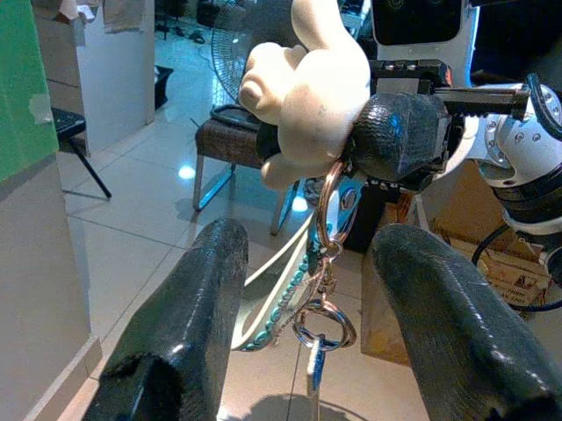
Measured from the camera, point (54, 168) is 62 centimetres away.
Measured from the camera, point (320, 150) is 11 centimetres away.
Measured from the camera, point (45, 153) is 58 centimetres away.
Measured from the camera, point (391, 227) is 10 centimetres away.
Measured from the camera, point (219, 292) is 7 centimetres away.
